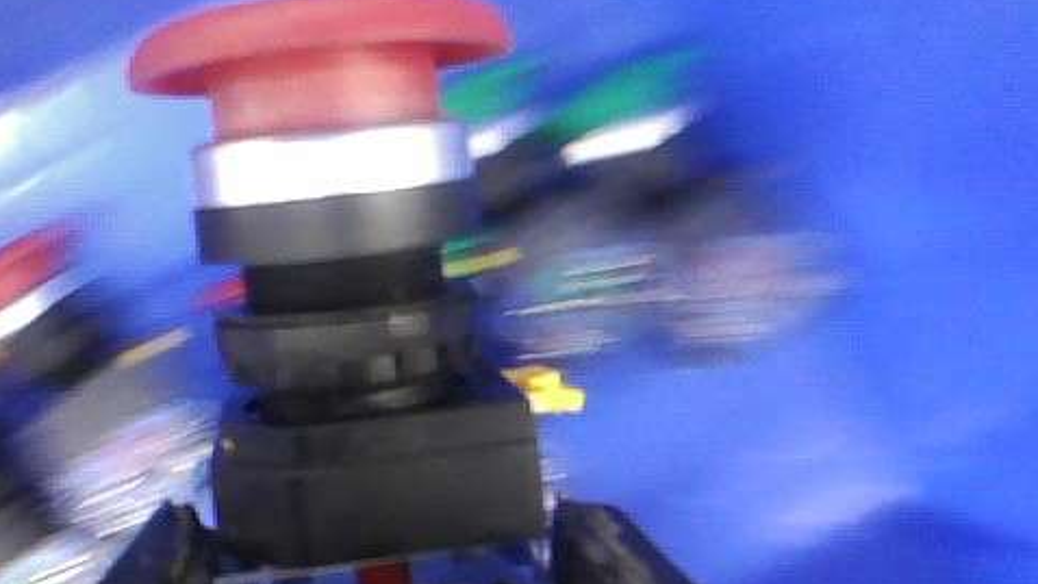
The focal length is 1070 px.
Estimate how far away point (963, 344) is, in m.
0.24
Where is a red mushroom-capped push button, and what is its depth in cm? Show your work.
Location: (322, 61)
Edges: (131, 81), (509, 43)
Size in the image = √((509 − 131)² + (81 − 43)²) = 380 px
Physical size ≈ 3.7 cm
Depth = focal length × physical size / size in the image = 1070 × 3.7 / 380 = 10.4 cm
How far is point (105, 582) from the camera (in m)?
0.10
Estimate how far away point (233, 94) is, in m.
0.10
